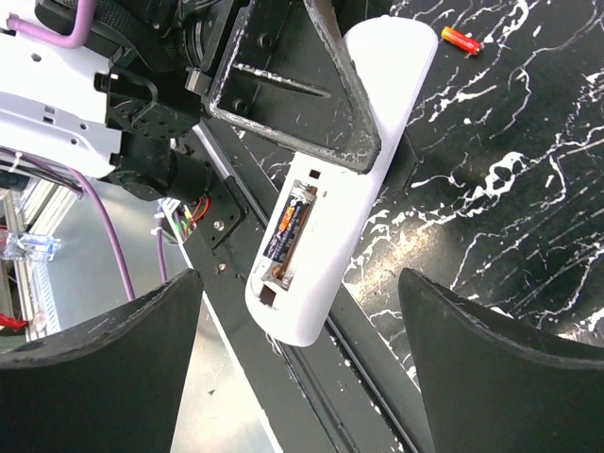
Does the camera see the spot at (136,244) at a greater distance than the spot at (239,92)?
Yes.
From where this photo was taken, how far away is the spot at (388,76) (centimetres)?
14.0 cm.
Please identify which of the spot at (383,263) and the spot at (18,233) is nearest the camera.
The spot at (383,263).
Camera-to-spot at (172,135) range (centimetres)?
29.9 cm.
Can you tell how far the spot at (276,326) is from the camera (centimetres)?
15.7 cm.
